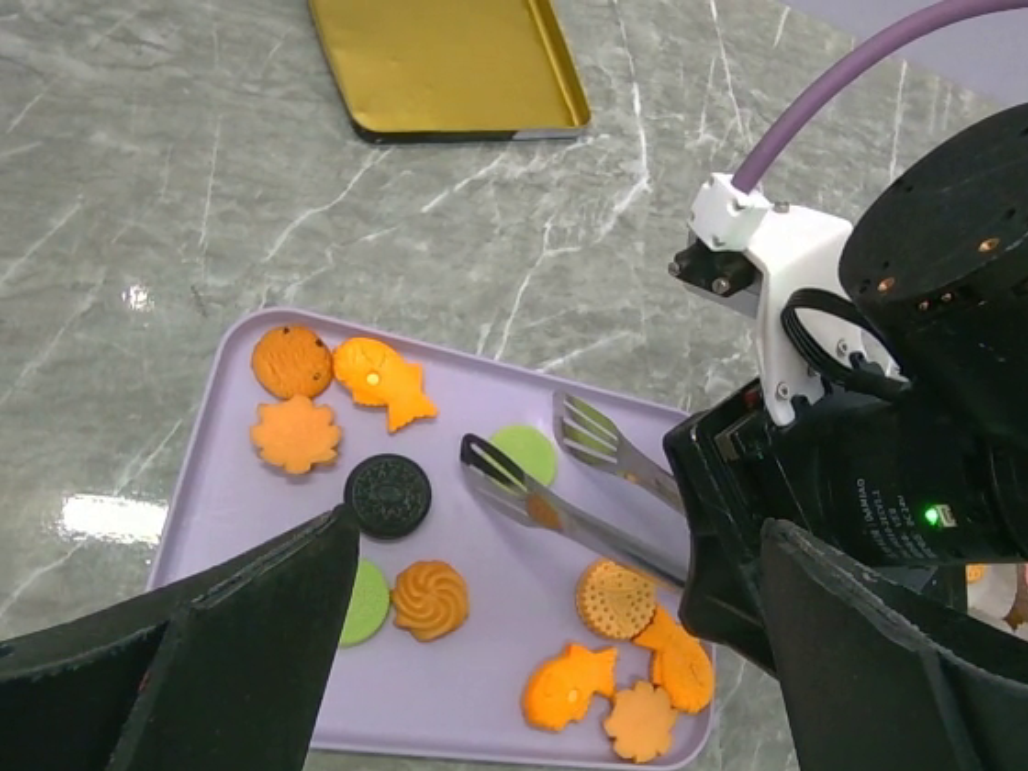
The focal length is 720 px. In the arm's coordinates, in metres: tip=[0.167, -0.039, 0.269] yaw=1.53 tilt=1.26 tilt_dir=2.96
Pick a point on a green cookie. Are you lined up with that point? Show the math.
Green cookie: at (369, 606)
Spot straight below the gripper: (373, 632)
Error right in the image: about -0.004 m
Error up in the image: about 0.013 m
Image right, in the arm's axes = (cos(yaw), sin(yaw)) = (cos(1.53), sin(1.53)) = (0.041, 0.999)
Image up, in the arm's axes = (-sin(yaw), cos(yaw)) = (-0.999, 0.041)
Move = error right * image right + error up * image up = -0.004 * (0.041, 0.999) + 0.013 * (-0.999, 0.041) = (-0.013, -0.003) m
Target = tip + move = (0.167, -0.039) + (-0.013, -0.003) = (0.154, -0.042) m
Length of the move = sqrt((-0.013)^2 + (-0.003)^2) = 0.013 m
Lined up (within 0.02 m)? 0.013 < 0.02, so yes
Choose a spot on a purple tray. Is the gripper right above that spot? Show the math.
Purple tray: at (443, 698)
Spot straight below the gripper: (373, 632)
Error right in the image: about 0.039 m
Error up in the image: about -0.030 m
Image right, in the arm's axes = (cos(yaw), sin(yaw)) = (cos(1.53), sin(1.53)) = (0.041, 0.999)
Image up, in the arm's axes = (-sin(yaw), cos(yaw)) = (-0.999, 0.041)
Move = error right * image right + error up * image up = 0.039 * (0.041, 0.999) + (-0.030) * (-0.999, 0.041) = (0.032, 0.038) m
Target = tip + move = (0.167, -0.039) + (0.032, 0.038) = (0.199, -0.001) m
Length of the move = sqrt(0.032^2 + 0.038^2) = 0.050 m
Lined up (within 0.02 m)? 0.050 >= 0.02, so no
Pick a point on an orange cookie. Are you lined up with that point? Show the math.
Orange cookie: at (290, 358)
Spot straight below the gripper: (373, 632)
Error right in the image: about -0.061 m
Error up in the image: about 0.140 m
Image right, in the arm's axes = (cos(yaw), sin(yaw)) = (cos(1.53), sin(1.53)) = (0.041, 0.999)
Image up, in the arm's axes = (-sin(yaw), cos(yaw)) = (-0.999, 0.041)
Move = error right * image right + error up * image up = -0.061 * (0.041, 0.999) + 0.140 * (-0.999, 0.041) = (-0.142, -0.055) m
Target = tip + move = (0.167, -0.039) + (-0.142, -0.055) = (0.025, -0.094) m
Length of the move = sqrt((-0.142)^2 + (-0.055)^2) = 0.152 m
Lined up (within 0.02 m)? 0.152 >= 0.02, so no
